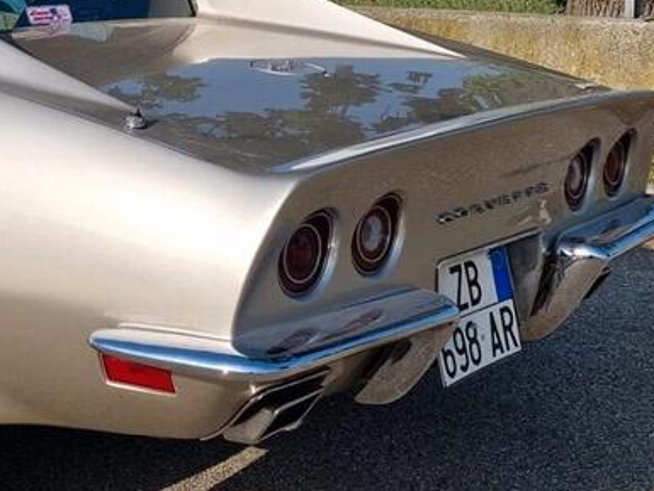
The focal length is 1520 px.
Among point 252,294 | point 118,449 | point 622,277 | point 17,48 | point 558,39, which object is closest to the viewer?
point 252,294

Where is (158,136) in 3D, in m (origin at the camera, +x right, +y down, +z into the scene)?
(-0.30, -0.19, 2.71)

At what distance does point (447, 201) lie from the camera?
2.97 m

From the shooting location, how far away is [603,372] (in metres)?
4.38

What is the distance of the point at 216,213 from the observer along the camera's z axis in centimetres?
252

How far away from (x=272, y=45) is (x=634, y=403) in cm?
133

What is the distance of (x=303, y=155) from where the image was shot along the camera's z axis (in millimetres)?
2731

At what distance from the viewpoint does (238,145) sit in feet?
9.02

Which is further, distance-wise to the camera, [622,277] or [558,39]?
[558,39]

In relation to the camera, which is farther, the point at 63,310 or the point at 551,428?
the point at 551,428

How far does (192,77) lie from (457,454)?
1.12m

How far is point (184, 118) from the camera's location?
114 inches

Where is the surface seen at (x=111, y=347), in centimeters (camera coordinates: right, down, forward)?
(-37, 17, 258)

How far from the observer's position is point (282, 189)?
2546 millimetres

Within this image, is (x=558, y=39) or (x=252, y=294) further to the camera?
(x=558, y=39)

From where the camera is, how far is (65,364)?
2668mm

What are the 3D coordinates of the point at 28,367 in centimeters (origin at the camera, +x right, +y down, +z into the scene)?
(-54, 22, 271)

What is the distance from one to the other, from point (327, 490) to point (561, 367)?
45.3 inches

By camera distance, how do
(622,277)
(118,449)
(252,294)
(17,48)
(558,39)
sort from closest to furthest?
1. (252,294)
2. (17,48)
3. (118,449)
4. (622,277)
5. (558,39)

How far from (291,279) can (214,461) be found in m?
1.09

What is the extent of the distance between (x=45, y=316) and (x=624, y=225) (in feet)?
4.90

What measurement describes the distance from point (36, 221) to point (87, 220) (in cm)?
10

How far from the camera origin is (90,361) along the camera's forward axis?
263 centimetres
